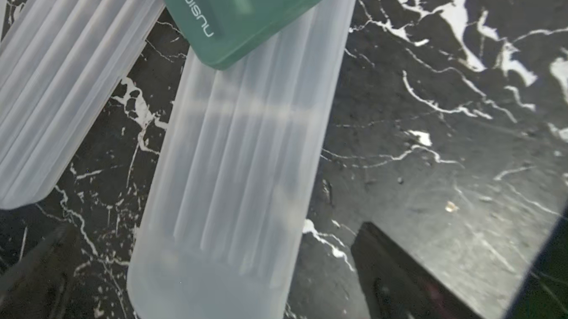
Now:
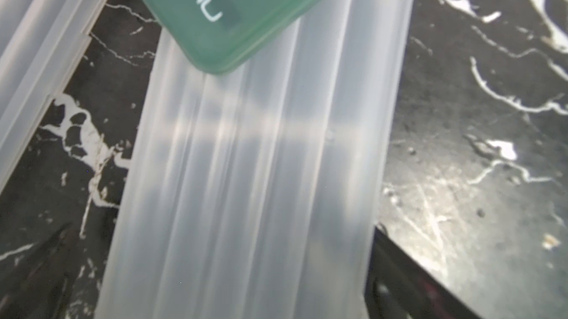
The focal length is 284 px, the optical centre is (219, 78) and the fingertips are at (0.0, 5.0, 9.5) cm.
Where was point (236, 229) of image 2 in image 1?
[230, 172]
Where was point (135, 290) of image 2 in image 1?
[164, 205]
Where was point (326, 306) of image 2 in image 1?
[282, 228]
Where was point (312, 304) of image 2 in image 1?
[274, 226]
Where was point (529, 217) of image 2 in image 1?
[436, 188]
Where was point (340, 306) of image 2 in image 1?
[291, 228]
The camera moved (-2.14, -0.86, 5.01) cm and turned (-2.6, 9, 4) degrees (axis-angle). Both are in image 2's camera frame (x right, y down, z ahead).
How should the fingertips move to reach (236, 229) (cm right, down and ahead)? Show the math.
In image 1: (230, 172)
Lens distortion: small
With the camera's turn undone = (230, 172) rotated by (2.6, -9, -4) degrees = (191, 159)
Shift in y = 159 − 229 = -70 px
Pixels from centre = 159 − 78 = 81 px
Depth = (focal length × move down − pixels from centre × move ahead) ÷ shift = (284 × (-0.86) − 81 × 5.01) ÷ (-70) = (-244.24 − 405.81) ÷ (-70) = -650.05 ÷ (-70) = 9.3 cm
Right of the camera ≈ 0.5 cm
Down from the camera ≈ 4.7 cm
Offset = (right, down, depth) − fingertips = (0.5, 4.7, 9.3) − (0.0, 5.0, 9.5) = (0.5, -0.3, -0.2) cm
Between the fingers? yes
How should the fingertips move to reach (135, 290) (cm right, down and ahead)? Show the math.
In image 1: (164, 205)
Lens distortion: small
With the camera's turn undone = (164, 205) rotated by (2.6, -9, -4) degrees = (126, 200)
Shift in y = 200 − 290 = -90 px
Pixels from centre = 200 − 78 = 122 px
Depth = (focal length × move down − pixels from centre × move ahead) ÷ shift = (284 × (-0.86) − 122 × 5.01) ÷ (-90) = (-244.24 − 611.22) ÷ (-90) = -855.46 ÷ (-90) = 9.5 cm
Right of the camera ≈ -2.8 cm
Down from the camera ≈ 6.7 cm
Offset = (right, down, depth) − fingertips = (-2.8, 6.7, 9.5) − (0.0, 5.0, 9.5) = (-2.8, 1.7, 0.0) cm
Between the fingers? maybe
